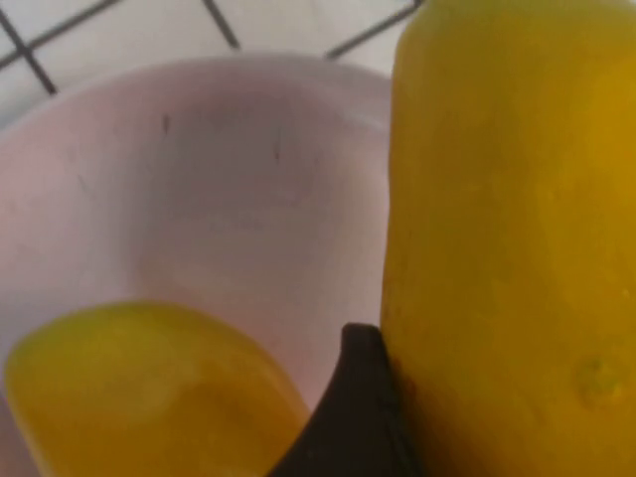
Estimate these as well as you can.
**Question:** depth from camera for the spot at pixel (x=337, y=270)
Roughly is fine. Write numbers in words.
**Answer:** One hundred seventy-seven millimetres

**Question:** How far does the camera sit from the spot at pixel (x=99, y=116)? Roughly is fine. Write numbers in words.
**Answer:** One hundred fifty-five millimetres

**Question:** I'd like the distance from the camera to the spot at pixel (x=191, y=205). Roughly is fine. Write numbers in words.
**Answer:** One hundred seventy millimetres

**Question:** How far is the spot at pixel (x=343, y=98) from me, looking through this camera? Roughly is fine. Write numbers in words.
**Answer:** One hundred fifty-eight millimetres

